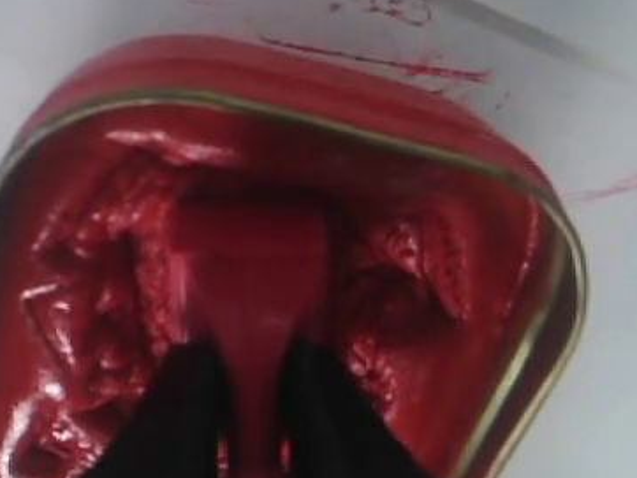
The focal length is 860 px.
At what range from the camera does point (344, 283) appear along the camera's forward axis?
0.134 metres

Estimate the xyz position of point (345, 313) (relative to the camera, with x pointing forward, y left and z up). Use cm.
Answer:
(13.6, -0.4, -1.1)

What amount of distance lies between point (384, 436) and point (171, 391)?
0.081 feet

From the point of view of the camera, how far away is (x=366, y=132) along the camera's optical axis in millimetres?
126

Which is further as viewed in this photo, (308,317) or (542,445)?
(542,445)

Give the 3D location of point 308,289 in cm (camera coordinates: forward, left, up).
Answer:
(11.1, 0.1, -0.6)

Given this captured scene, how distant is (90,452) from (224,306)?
0.045 meters

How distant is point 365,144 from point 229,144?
2.0 centimetres

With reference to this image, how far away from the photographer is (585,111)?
16.1 centimetres

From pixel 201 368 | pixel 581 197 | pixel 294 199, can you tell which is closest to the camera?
pixel 201 368

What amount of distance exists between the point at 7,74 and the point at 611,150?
0.360ft

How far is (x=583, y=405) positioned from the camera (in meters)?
0.185

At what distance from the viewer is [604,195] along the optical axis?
16.8cm

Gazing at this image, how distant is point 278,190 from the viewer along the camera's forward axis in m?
0.126

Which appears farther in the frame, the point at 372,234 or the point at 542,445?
the point at 542,445

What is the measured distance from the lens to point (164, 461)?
3.37 inches

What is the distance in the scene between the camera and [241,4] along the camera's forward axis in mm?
145

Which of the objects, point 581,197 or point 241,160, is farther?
point 581,197

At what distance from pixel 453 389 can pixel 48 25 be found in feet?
0.301

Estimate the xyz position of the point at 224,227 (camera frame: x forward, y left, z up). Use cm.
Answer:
(11.6, 1.3, 0.2)

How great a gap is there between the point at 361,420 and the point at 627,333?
0.330 ft

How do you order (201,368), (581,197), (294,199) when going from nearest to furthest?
(201,368)
(294,199)
(581,197)

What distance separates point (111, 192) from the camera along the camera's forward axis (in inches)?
4.95
